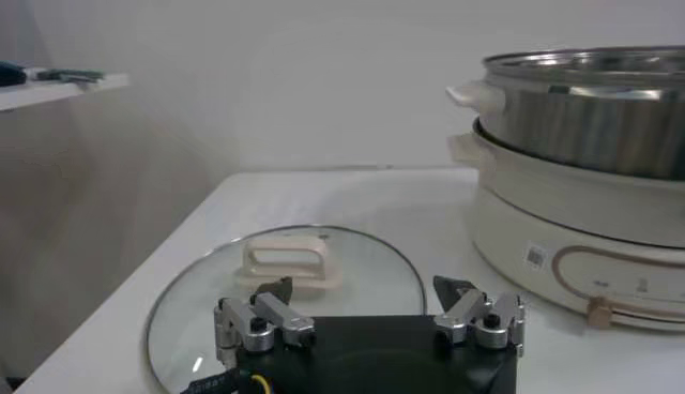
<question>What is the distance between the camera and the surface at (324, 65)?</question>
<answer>0.643 meters</answer>
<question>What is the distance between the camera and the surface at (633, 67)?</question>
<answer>0.433 meters</answer>
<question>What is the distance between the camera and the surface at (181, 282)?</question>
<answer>0.417 meters</answer>
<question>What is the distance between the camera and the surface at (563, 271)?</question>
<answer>0.315 meters</answer>
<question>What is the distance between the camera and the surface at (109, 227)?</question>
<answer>0.839 meters</answer>
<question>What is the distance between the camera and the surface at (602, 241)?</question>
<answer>0.289 meters</answer>
